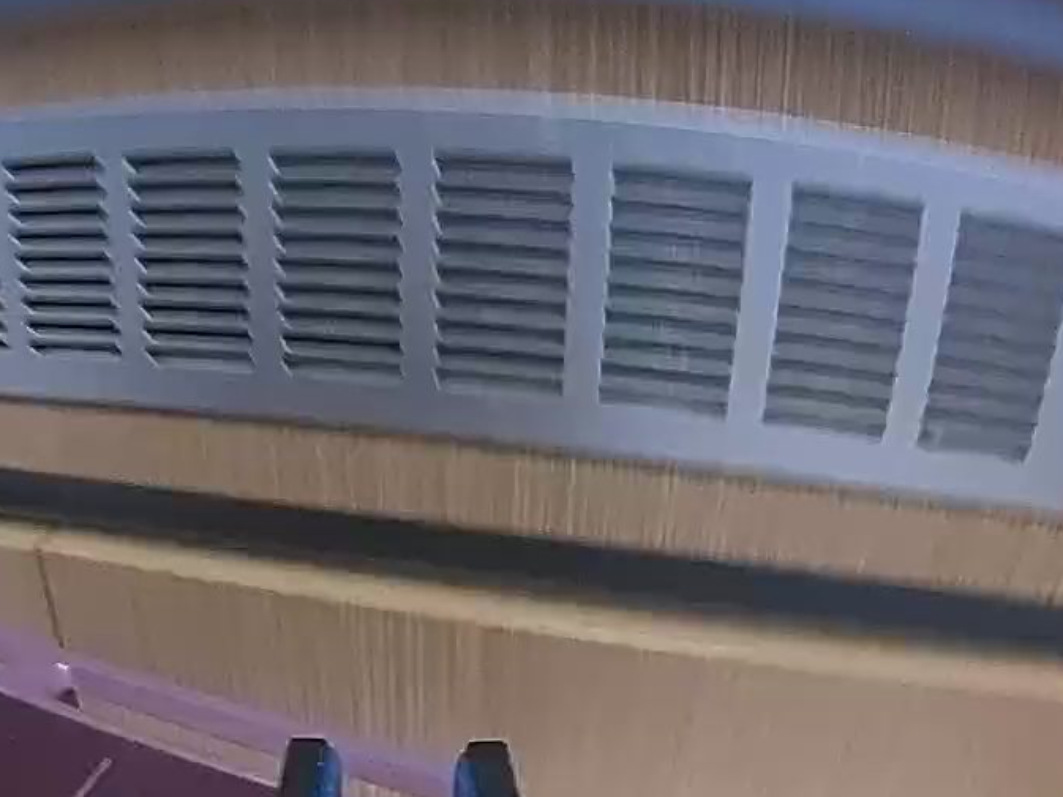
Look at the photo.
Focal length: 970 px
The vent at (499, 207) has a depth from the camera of 20 centimetres.
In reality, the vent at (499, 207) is 3 centimetres wide.
